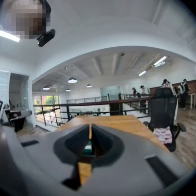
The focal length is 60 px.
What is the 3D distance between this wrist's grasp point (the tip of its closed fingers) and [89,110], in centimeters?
683.7

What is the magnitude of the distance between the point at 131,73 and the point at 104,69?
10.399 feet

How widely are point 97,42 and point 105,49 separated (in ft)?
0.969

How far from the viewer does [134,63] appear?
377.7 cm

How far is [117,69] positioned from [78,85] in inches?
189.96

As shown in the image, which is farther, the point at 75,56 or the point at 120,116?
the point at 75,56

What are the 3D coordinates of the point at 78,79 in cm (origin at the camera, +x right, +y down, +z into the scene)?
(-229.3, -215.2, 630.3)

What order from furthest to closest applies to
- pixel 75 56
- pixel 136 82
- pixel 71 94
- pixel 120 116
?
pixel 71 94 > pixel 136 82 > pixel 75 56 > pixel 120 116

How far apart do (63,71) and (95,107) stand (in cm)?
495.5

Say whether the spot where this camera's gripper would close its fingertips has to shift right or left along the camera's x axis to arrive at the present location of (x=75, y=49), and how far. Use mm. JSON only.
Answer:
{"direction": "left", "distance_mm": 549}

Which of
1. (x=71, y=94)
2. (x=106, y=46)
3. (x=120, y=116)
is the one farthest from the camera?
(x=71, y=94)

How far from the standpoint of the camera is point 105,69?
5238 millimetres

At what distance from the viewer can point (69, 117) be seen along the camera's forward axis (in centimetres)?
134.3

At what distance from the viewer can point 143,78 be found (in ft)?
17.666

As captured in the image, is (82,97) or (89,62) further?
(82,97)

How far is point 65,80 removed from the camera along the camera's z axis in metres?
5.709

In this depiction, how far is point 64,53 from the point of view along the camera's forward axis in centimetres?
122.2

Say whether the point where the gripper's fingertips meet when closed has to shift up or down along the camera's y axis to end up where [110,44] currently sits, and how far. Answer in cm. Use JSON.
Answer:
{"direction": "up", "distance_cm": 125.2}

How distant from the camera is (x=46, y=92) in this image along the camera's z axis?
4.477 metres

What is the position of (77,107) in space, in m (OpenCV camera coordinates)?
(-2.495, 1.220, 6.717)

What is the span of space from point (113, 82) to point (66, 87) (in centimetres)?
590.2

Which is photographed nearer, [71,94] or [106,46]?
[106,46]

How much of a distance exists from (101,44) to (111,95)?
18.676 ft

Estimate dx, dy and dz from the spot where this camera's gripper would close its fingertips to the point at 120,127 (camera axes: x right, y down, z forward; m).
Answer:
(0.262, 0.263, 0.458)

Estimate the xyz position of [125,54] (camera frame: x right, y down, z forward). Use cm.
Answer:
(180.8, -272.3, 304.3)

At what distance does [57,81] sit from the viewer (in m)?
5.281

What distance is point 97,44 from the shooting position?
1058 mm
